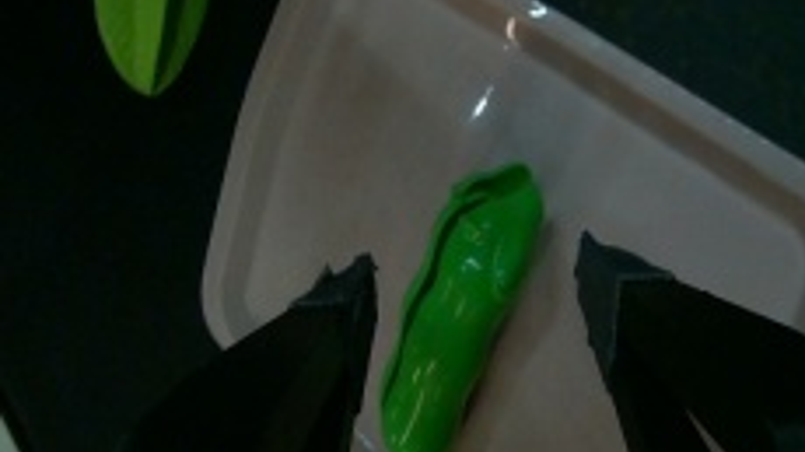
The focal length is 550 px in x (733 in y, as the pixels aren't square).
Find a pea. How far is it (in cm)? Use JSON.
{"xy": [467, 324], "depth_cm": 17.8}
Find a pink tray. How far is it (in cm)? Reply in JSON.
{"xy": [334, 43], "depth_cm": 23.4}
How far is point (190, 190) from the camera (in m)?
0.272
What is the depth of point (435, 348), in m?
0.181
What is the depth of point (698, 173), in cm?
16.8
